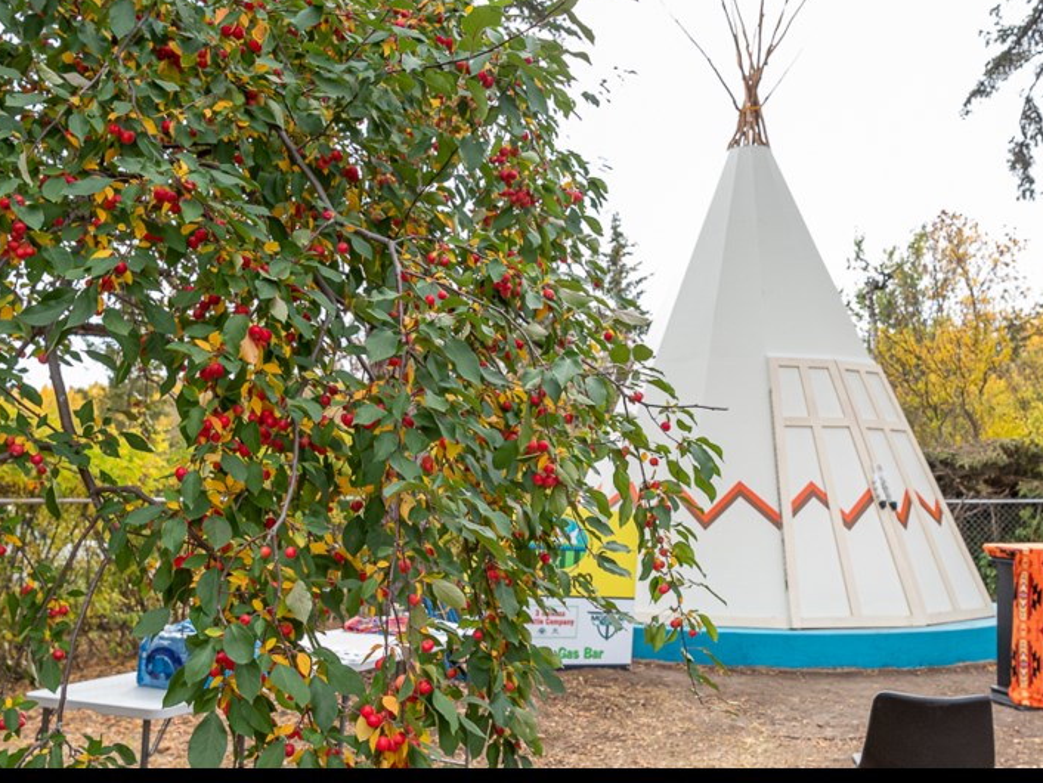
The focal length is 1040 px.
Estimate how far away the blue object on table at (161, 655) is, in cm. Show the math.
Edge pixels: (179, 621), (162, 690)
Physical span ≈ 23.3 cm
Span in the image = sqrt((179 - 162)^2 + (690 - 621)^2) = 71 px
Distance = focal length * physical span / span in the image = 1040 * 23.3 / 71 = 341.3 cm
